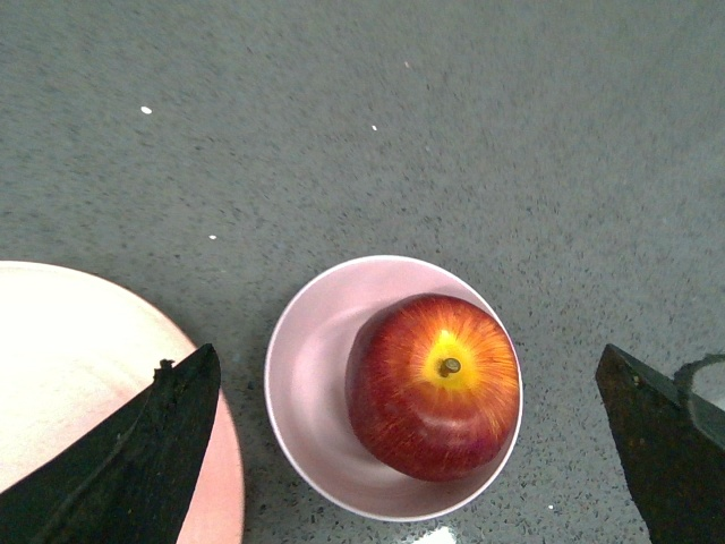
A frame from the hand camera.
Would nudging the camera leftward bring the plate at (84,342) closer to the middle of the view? yes
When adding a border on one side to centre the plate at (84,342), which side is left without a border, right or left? right
